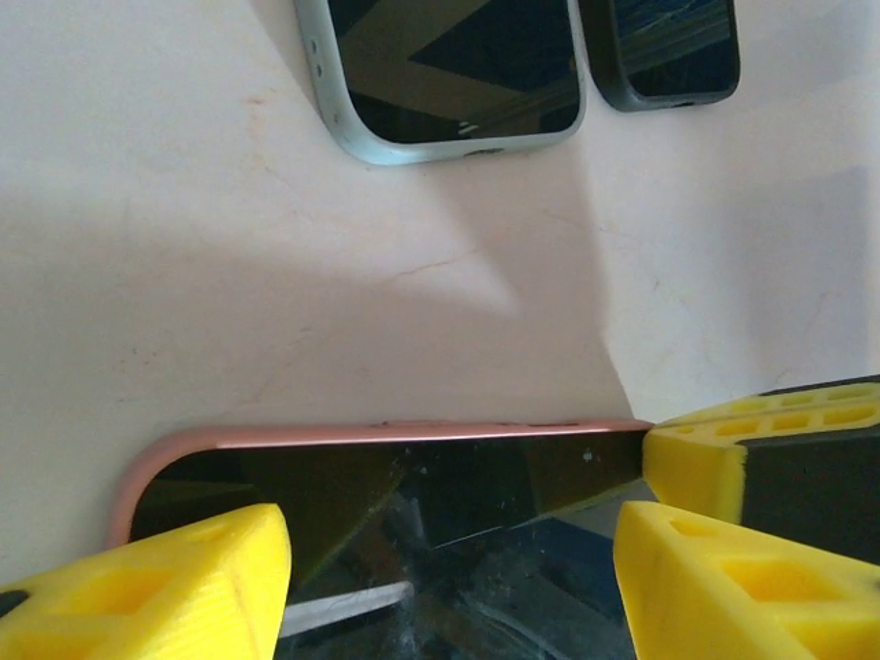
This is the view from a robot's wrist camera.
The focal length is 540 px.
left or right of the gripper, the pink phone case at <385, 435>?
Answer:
Left.
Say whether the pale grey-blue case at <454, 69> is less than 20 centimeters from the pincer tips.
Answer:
Yes.
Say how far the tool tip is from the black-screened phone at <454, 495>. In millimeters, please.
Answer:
34 millimeters.
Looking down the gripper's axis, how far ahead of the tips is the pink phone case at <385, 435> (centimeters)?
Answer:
2.6 centimeters.
